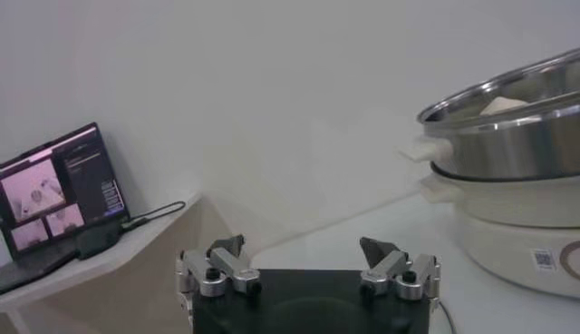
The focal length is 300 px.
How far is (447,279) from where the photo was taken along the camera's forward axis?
42.3cm

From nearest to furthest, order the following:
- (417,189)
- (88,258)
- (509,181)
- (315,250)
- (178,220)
(509,181)
(88,258)
(315,250)
(417,189)
(178,220)

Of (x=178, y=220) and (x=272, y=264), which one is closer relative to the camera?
(x=272, y=264)

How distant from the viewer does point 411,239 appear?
556 mm

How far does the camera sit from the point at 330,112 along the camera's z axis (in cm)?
70.3

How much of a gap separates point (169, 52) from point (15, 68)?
41.0 centimetres

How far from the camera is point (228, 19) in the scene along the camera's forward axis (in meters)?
0.681

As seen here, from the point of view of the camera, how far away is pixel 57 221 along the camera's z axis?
2.556 ft

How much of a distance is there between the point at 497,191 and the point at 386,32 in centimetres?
46.9

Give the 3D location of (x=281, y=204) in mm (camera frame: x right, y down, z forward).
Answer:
(-26, 92, 757)

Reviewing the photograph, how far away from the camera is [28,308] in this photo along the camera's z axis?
867 mm

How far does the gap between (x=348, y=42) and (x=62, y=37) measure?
0.693 metres

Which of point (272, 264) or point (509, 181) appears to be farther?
point (272, 264)

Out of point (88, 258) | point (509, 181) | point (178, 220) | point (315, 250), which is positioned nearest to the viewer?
point (509, 181)

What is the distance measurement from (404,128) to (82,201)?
32.58 inches

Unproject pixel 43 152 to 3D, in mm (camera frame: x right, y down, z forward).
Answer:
(-644, -42, 764)

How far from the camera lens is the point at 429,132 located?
387 millimetres

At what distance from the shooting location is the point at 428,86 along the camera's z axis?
673 millimetres

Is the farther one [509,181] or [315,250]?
[315,250]

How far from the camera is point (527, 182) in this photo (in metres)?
0.289

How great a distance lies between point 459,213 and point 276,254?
17.13 inches

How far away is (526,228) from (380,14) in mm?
526

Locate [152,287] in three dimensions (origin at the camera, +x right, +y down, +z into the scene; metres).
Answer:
(-0.388, 0.332, 0.828)
